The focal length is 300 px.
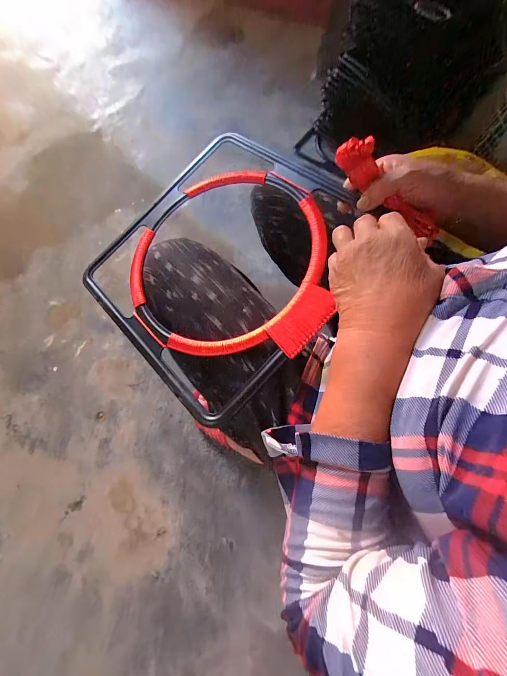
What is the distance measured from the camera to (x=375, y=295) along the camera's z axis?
0.242 m

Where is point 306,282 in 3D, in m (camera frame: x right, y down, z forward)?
(0.062, -0.065, 0.348)

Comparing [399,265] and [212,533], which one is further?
[212,533]

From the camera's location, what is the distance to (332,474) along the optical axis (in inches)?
8.90

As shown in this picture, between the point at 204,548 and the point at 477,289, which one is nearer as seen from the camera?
the point at 477,289

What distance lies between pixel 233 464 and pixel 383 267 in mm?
583

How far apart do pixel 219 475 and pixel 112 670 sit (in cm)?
37.8

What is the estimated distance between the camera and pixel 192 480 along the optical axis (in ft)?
2.217

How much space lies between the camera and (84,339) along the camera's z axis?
2.555 feet

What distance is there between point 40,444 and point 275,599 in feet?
1.997

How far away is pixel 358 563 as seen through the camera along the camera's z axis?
19.9 cm

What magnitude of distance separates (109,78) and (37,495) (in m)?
1.551

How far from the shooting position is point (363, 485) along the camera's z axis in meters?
0.219

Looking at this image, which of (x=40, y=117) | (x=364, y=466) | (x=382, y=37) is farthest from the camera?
(x=40, y=117)

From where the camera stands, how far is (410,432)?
7.98 inches

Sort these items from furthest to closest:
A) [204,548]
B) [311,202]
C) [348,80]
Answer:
[348,80]
[204,548]
[311,202]

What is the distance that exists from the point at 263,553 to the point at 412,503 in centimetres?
52.5

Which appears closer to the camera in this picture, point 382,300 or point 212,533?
point 382,300

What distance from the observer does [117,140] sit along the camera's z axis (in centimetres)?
100.3

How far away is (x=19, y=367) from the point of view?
0.739 m

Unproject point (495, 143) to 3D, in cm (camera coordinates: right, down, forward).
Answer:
(58.6, -47.2, 72.1)

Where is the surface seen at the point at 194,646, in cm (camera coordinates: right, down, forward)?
(-11.2, 58.5, 56.4)

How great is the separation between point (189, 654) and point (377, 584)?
2.024 ft
